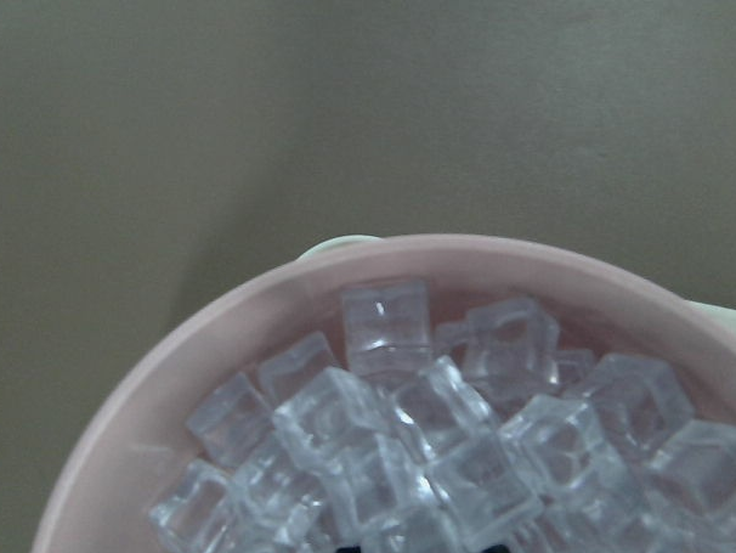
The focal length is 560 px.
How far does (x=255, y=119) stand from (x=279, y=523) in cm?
16.2

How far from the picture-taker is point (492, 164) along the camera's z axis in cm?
23.1

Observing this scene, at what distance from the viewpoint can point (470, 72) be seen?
235 mm

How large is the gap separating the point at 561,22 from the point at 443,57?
51 millimetres

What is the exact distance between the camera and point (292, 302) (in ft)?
0.629

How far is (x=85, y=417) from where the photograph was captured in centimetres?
24.2

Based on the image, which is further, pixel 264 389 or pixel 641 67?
pixel 641 67

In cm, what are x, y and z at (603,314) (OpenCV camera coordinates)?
(8.2, 1.3, 19.5)

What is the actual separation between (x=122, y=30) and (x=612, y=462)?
0.853ft

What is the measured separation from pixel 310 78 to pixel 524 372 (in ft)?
0.501

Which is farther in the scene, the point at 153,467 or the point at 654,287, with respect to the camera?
the point at 654,287

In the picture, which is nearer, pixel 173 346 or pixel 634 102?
pixel 173 346

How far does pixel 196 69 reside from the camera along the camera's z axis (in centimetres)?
24.7

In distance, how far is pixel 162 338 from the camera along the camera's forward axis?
241 mm

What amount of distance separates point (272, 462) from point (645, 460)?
10.6cm

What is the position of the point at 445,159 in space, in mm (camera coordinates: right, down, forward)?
(32, -49, 233)

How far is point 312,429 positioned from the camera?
0.168 metres

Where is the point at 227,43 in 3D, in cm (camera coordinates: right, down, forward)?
(-6.2, -10.3, 24.7)

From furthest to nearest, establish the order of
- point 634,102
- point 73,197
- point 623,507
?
point 73,197 → point 634,102 → point 623,507

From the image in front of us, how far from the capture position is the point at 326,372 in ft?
0.565

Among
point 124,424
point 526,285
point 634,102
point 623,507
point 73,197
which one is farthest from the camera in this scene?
point 73,197

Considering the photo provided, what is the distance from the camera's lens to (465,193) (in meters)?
0.231

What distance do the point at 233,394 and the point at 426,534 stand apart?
0.238ft
